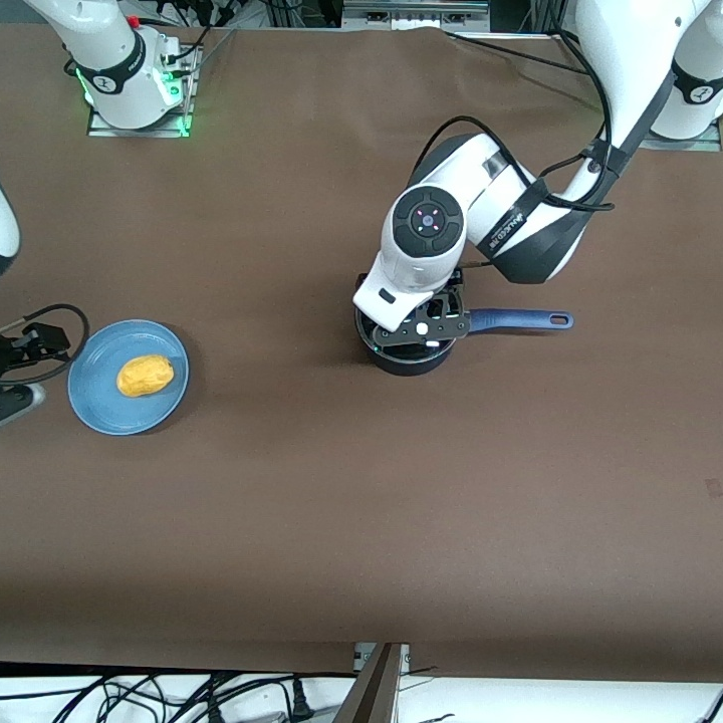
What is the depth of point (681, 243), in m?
1.182
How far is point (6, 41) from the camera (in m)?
1.325
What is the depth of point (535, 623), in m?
0.978
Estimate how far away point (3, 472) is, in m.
1.049
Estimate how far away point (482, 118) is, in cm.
125.4
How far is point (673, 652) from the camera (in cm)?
96.1
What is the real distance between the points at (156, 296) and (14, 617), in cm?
54.5
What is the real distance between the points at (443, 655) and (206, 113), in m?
1.058
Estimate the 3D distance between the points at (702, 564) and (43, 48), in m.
1.544
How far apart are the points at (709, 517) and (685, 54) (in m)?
0.764
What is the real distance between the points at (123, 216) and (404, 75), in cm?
60.2
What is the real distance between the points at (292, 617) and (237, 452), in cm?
26.8
